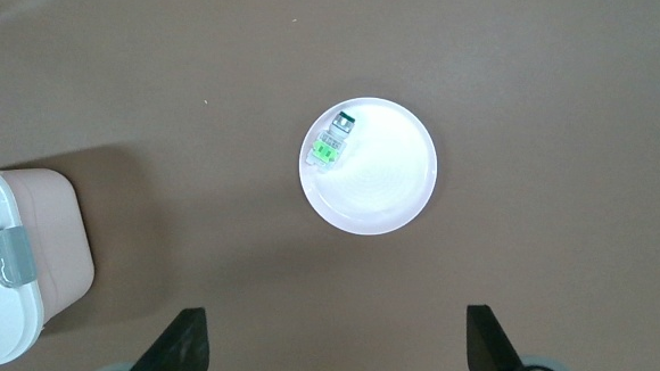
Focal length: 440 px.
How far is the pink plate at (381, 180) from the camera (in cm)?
59.0
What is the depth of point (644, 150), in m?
0.580
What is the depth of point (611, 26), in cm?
57.2
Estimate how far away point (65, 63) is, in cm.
62.7
